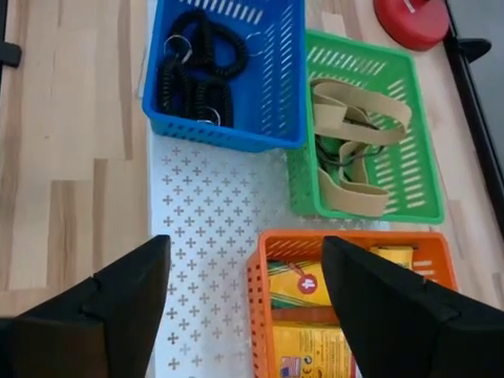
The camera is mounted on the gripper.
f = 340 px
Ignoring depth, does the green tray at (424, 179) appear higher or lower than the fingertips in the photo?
higher
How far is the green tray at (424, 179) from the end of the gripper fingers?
227 mm
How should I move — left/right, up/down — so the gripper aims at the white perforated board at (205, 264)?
left: 18 mm and down: 82 mm
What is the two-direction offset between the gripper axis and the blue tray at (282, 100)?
right: 43 mm and up: 28 mm
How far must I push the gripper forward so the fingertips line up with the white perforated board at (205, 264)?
119 mm
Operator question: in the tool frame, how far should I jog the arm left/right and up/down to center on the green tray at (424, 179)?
right: 157 mm and down: 30 mm
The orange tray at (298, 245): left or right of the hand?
right
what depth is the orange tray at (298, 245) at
231 mm
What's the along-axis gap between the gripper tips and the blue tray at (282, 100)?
181 mm
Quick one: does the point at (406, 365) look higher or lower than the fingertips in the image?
lower
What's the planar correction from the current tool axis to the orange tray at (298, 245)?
right: 46 mm and down: 60 mm
